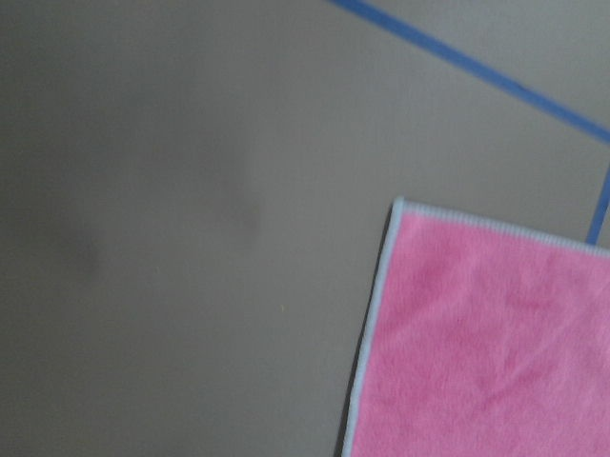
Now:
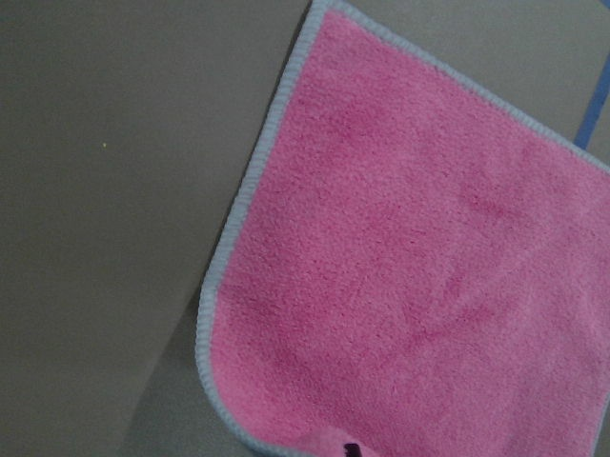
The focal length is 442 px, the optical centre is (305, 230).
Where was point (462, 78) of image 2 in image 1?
[497, 224]
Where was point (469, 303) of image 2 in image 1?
[522, 371]
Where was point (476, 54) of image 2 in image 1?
[505, 205]
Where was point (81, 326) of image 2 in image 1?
[287, 431]
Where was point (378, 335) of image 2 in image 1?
[463, 405]
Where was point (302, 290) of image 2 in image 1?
[411, 386]
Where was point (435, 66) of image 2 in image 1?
[477, 221]
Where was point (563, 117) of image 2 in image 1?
[576, 227]
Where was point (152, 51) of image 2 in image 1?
[304, 265]
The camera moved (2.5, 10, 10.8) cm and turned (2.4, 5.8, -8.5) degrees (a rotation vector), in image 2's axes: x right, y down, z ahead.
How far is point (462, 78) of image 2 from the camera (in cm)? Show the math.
Same point in image 1: (497, 224)
Lens distortion: small
With the camera's turn undone = (497, 224) rotated by (-2.4, -5.8, 8.5) degrees = (444, 267)
Disparity in y = 267 - 78 = 189 px
Pixels from centre = 267 - 230 = 37 px
Depth = (focal length * move down - pixels from centre * move ahead) / disparity = (442 * 10 - 37 * 10.8) / 189 = (4420 - 399.6) / 189 = 4020.4 / 189 = 21.3 cm
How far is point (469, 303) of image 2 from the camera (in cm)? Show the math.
Same point in image 1: (522, 371)
Lens distortion: small
With the camera's turn undone = (522, 371) rotated by (-2.4, -5.8, 8.5) degrees = (448, 412)
Disparity in y = 412 - 303 = 109 px
Pixels from centre = 412 - 230 = 182 px
Depth = (focal length * move down - pixels from centre * move ahead) / disparity = (442 * 10 - 182 * 10.8) / 109 = (4420 - 1965.6) / 109 = 2454.4 / 109 = 22.5 cm
